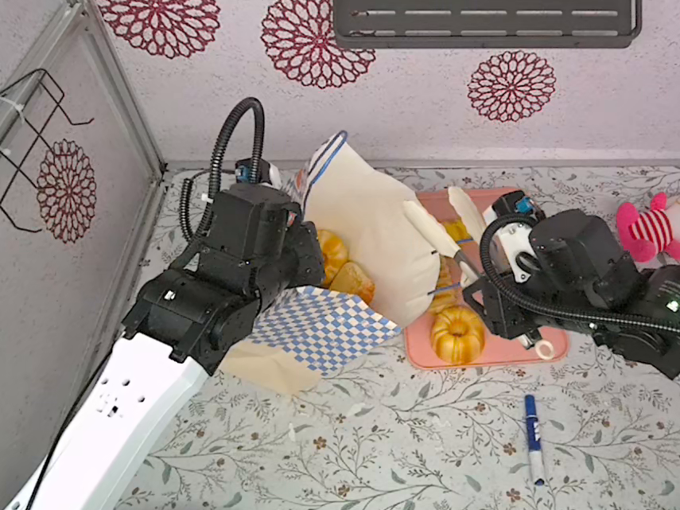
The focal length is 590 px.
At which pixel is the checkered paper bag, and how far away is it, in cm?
(297, 336), 80.7 cm
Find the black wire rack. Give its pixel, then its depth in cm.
(1, 176), 77.4 cm
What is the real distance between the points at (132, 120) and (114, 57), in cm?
13.4
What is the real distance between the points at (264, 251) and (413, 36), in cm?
53.5
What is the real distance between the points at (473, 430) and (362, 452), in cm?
16.9
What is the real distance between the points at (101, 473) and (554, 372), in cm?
70.0
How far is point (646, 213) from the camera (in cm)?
107.1
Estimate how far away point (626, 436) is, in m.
0.881
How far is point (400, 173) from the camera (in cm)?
123.2
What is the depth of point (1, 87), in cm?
81.1
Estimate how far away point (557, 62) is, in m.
1.109
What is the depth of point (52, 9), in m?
0.938
